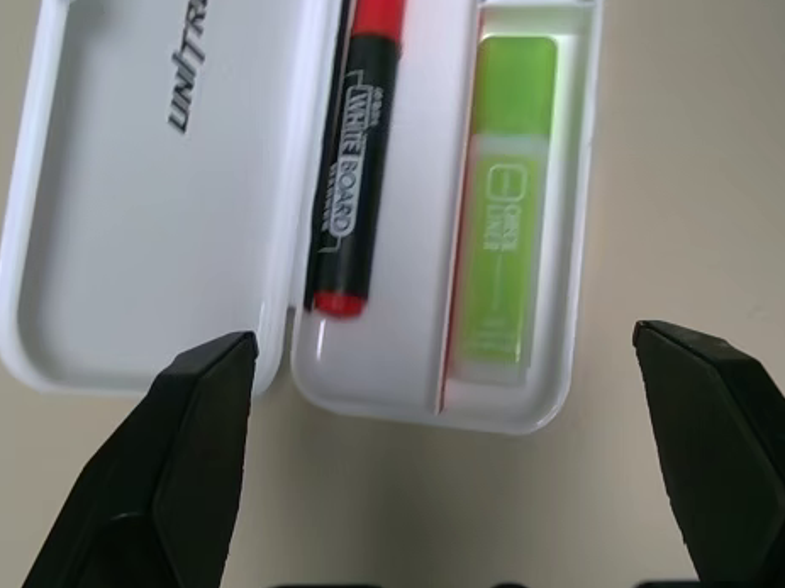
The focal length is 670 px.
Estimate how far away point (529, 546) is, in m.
0.203
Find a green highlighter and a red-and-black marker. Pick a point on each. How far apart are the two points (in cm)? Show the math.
Green highlighter: at (517, 65), depth ~ 21.5 cm
Red-and-black marker: at (345, 243), depth ~ 20.9 cm
Difference across the image ~ 8.0 cm
Depth difference = 21.5 - 20.9 = 0.6 cm
Straight-line distance = sqrt(difference across the image**2 + depth difference**2) = sqrt(8.0**2 + 0.6**2) = 8.0 cm
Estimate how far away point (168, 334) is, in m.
0.181
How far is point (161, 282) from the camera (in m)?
0.179
